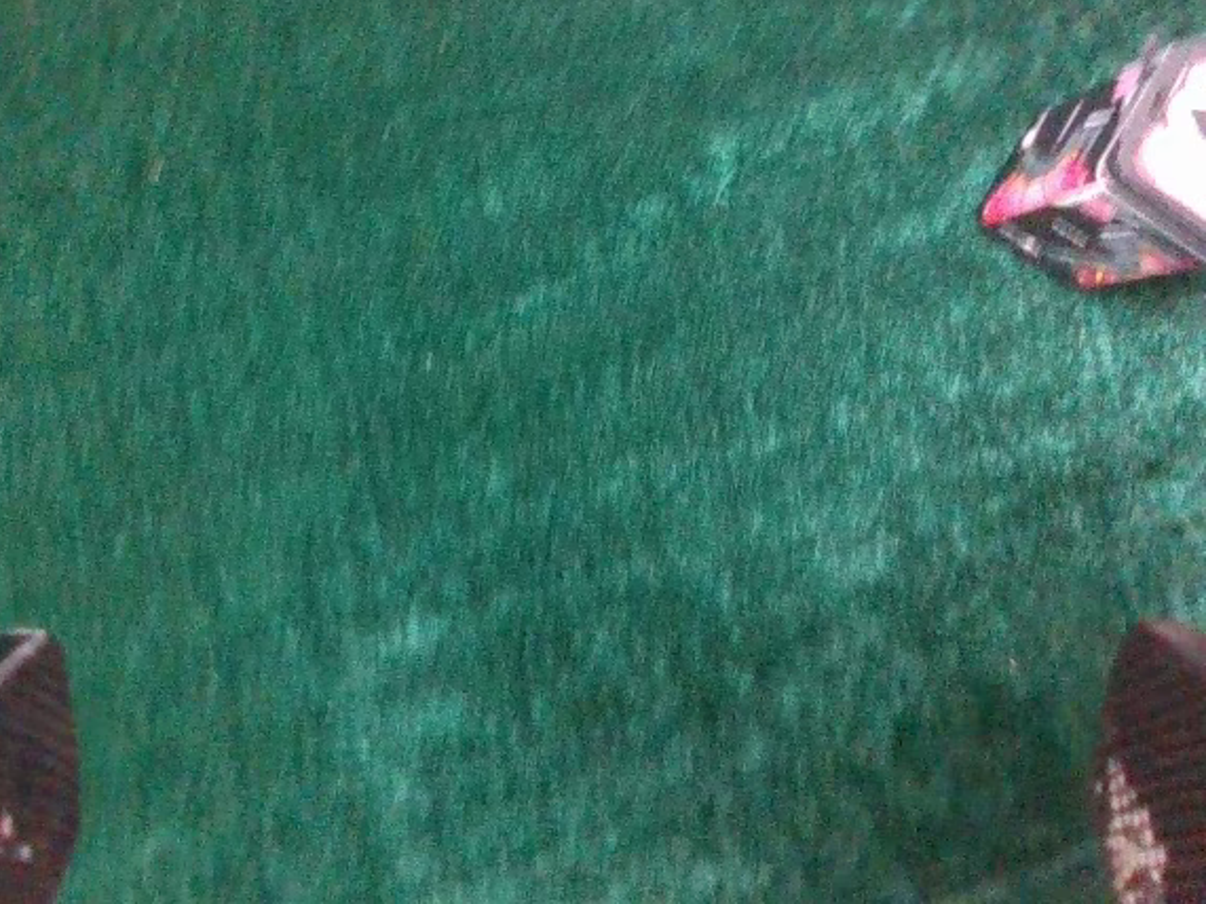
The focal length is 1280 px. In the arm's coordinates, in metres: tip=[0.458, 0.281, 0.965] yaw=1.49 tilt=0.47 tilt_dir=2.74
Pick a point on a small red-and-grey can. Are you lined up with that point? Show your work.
Small red-and-grey can: at (1109, 186)
Where the gripper would land: (417, 542)
Offset right in the image ≈ 0.169 m
Offset up in the image ≈ 0.092 m
Image right, in the arm's axes = (cos(yaw), sin(yaw)) = (cos(1.49), sin(1.49)) = (0.081, 0.997)
Image up, in the arm's axes = (-sin(yaw), cos(yaw)) = (-0.997, 0.081)
Move = offset right * image right + offset up * image up = 0.169 * (0.081, 0.997) + 0.092 * (-0.997, 0.081) = (-0.078, 0.176) m
Target = tip + move = (0.458, 0.281) + (-0.078, 0.176) = (0.380, 0.457) m
Distance to move = sqrt((-0.078)^2 + 0.176^2) = 0.193 m
Lined up (within 0.02 m)? 0.193 >= 0.02, so no
